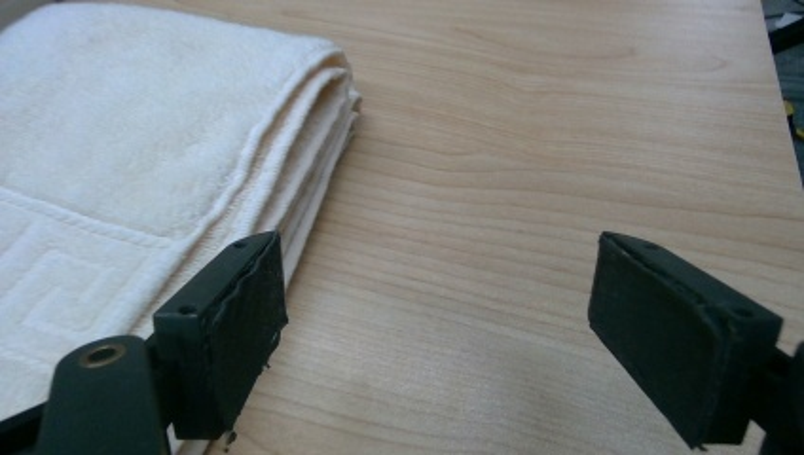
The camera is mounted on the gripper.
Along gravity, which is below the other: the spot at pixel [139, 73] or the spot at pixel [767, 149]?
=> the spot at pixel [767, 149]
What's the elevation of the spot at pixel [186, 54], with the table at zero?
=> 4.7 cm
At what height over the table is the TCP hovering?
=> 3.9 cm
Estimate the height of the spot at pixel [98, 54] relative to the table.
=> 4.9 cm
